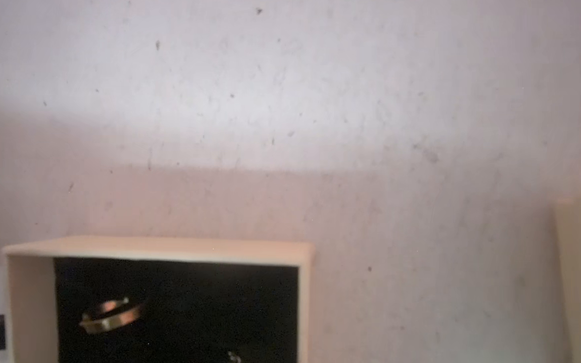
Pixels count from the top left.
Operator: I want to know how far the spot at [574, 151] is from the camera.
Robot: Depth: 103 millimeters.
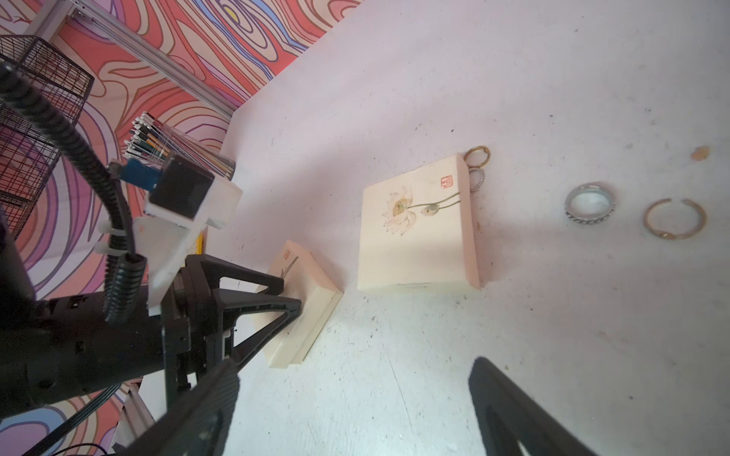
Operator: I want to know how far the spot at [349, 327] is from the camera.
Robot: Depth: 247 millimeters.
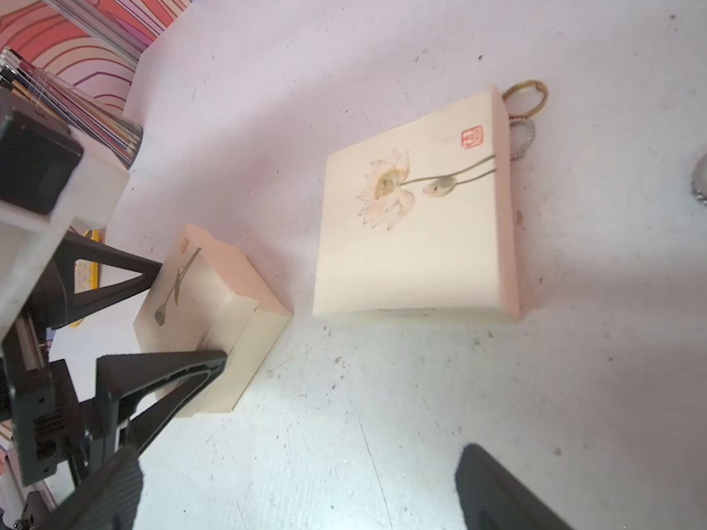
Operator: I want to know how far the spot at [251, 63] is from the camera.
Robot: Depth: 379 millimeters.
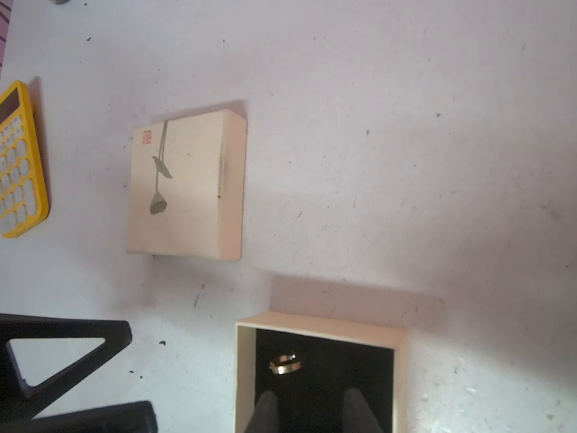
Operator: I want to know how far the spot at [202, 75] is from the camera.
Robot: Depth: 239 millimeters.
